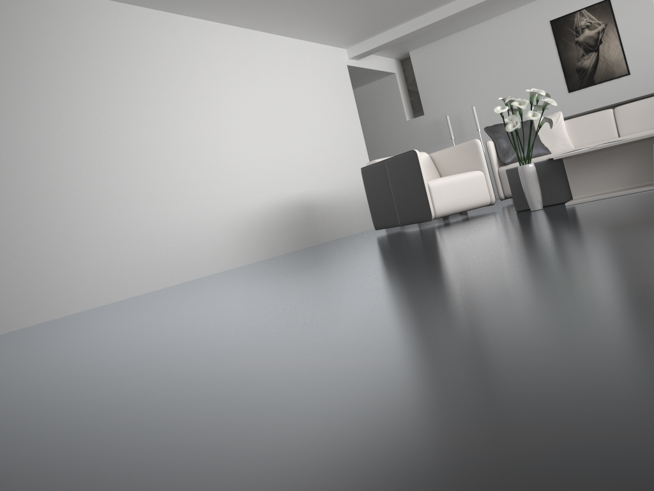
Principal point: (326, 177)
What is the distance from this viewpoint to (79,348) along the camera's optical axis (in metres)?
2.01

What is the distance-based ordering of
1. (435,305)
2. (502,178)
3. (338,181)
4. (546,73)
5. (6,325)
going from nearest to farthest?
(435,305) → (6,325) → (502,178) → (338,181) → (546,73)

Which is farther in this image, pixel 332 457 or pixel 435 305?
pixel 435 305

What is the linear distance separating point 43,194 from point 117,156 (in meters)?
0.70

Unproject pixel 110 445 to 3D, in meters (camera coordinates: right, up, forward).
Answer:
(-0.32, -0.39, 0.82)

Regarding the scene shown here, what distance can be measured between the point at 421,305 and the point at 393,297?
8.2 inches

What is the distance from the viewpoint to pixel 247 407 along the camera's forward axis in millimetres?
853

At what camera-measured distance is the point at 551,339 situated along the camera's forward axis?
848 millimetres

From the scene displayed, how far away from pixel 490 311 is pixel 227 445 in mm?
616

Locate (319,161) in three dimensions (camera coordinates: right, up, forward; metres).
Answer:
(-0.09, 0.20, 6.75)

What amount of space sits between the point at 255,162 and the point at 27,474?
5106mm

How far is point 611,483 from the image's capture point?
44 cm

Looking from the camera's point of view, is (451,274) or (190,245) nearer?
(451,274)

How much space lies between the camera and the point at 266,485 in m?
0.57

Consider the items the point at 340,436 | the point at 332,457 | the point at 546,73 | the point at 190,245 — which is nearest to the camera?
the point at 332,457

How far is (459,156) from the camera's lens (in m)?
5.22

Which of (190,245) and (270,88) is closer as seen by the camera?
(190,245)

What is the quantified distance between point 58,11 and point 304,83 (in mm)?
3053

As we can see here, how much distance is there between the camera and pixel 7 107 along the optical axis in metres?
3.94

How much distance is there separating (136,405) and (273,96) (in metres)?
5.47

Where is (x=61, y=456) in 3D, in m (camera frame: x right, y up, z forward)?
(-0.39, -0.41, 0.82)

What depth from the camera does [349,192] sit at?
7109 millimetres

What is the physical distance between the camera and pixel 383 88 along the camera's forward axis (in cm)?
904
